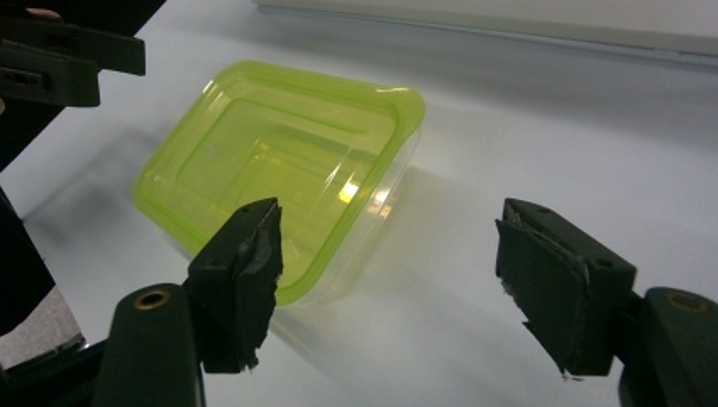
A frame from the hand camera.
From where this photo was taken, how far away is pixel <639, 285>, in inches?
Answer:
5.5 in or so.
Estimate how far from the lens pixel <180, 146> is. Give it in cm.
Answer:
Maybe 22.3 cm.
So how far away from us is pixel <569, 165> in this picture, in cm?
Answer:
It's 17.3 cm away.
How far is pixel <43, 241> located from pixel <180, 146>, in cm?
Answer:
Estimated: 20.2 cm.
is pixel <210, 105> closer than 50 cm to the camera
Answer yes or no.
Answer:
yes
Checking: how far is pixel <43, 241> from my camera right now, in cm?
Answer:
About 31.7 cm.
